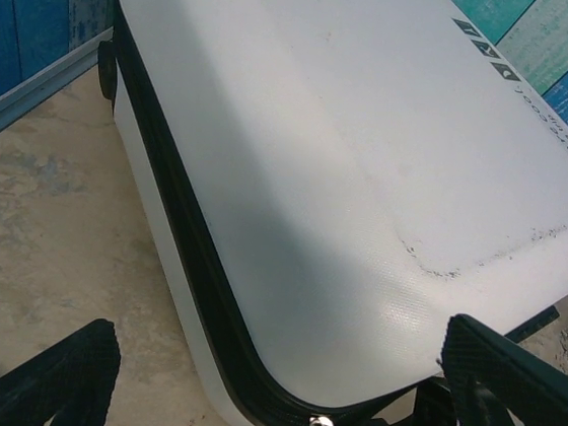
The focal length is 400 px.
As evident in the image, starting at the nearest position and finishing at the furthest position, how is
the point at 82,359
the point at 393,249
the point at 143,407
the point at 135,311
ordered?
the point at 82,359
the point at 393,249
the point at 143,407
the point at 135,311

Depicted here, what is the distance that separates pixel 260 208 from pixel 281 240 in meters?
0.019

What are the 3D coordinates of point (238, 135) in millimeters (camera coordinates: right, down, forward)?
(-22, -38, 191)

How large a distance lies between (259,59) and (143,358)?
0.762 ft

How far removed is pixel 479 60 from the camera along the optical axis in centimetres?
29.8

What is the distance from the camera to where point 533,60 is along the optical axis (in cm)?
50.0

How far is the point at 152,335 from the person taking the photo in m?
0.311

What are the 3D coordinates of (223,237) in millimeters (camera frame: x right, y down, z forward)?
(-31, 13, 207)

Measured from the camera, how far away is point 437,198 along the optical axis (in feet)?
0.632

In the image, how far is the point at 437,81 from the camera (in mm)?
254

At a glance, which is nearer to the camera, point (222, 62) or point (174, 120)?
point (222, 62)

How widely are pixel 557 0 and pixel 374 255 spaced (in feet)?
1.566

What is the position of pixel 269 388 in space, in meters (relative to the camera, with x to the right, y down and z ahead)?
(-0.007, 0.087, 0.197)

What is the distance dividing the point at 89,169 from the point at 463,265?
0.331m

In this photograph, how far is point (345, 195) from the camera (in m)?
0.175

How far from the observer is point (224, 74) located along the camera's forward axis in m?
0.198

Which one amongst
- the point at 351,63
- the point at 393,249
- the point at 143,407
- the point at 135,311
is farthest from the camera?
the point at 135,311

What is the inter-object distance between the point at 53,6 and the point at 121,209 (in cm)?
26.2

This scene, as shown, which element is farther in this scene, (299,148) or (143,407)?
(143,407)

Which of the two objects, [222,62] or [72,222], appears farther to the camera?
[72,222]

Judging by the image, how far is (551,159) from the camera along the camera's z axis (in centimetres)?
25.2

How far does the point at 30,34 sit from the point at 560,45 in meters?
0.620

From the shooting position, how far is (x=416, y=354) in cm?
16.5
